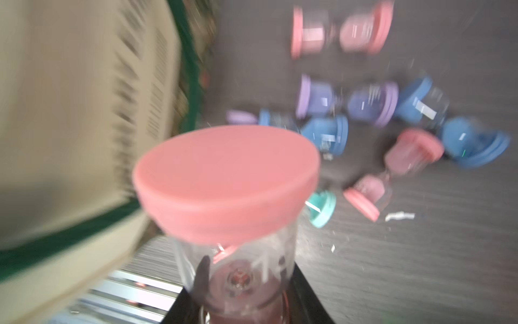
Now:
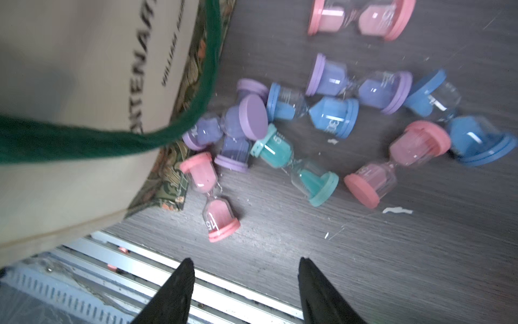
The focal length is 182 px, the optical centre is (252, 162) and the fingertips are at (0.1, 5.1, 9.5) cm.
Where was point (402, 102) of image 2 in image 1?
[391, 115]
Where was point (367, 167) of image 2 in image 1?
[364, 181]
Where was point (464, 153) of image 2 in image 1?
[458, 156]
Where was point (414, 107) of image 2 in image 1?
[404, 117]
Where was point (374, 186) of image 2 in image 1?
[373, 200]
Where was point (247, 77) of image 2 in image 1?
[234, 108]
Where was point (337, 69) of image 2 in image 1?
[323, 89]
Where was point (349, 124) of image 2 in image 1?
[341, 141]
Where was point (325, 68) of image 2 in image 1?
[311, 91]
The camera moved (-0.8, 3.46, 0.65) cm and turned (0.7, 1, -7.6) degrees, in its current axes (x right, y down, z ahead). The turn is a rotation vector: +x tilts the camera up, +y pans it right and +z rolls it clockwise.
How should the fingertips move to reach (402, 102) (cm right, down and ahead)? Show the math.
Match in image 1: (391, 115)
Lens distortion: small
Corrected for the turn = (391, 115) rotated by (-0.7, -1, 7.6) degrees = (390, 136)
Disparity in y = 136 - 102 = 34 px
Pixels from centre = 136 - 162 = -26 px
Depth = (focal length × move down - pixels from centre × move ahead) / disparity = (182 × 3.46 - (-26) × 0.65) / 34 = (629.72 - (-16.9)) / 34 = 646.62 / 34 = 19.0 cm
Right of the camera ≈ 15.7 cm
Down from the camera ≈ -5.9 cm
Offset = (right, down, depth) - fingertips = (15.7, -5.9, 19.0) - (0.1, 5.1, 9.5) = (15.6, -11.0, 9.5) cm
Is that point where the fingertips would close? no
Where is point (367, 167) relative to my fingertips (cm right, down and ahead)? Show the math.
Match in image 1: (364, 181)
Lens distortion: small
Corrected for the turn = (364, 181) rotated by (-0.7, -1, 7.6) degrees = (356, 197)
Disparity in y = 197 - 167 = 30 px
Pixels from centre = 197 - 162 = 35 px
Depth = (focal length × move down - pixels from centre × move ahead) / disparity = (182 × 3.46 - 35 × 0.65) / 30 = (629.72 - 22.75) / 30 = 606.97 / 30 = 20.2 cm
Right of the camera = (x - centre x) × depth / focal length = (367 - 252) × 20.2 / 182 = 12.8 cm
Down from the camera = (y - centre y) × depth / focal length = (167 - 162) × 20.2 / 182 = 0.6 cm
Offset = (right, down, depth) - fingertips = (12.8, 0.6, 20.2) - (0.1, 5.1, 9.5) = (12.7, -4.5, 10.7) cm
Is that point where the fingertips would close? no
